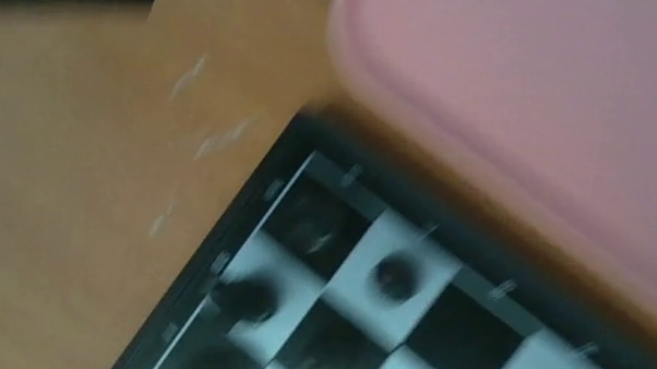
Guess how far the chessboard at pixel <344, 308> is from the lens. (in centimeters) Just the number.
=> 19.6
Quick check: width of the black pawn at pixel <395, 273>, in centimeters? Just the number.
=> 1.4
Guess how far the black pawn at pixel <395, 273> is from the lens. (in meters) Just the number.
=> 0.194
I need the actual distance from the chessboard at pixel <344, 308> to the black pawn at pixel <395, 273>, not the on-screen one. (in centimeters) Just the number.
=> 2.1
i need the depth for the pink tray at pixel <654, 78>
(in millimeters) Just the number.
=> 197
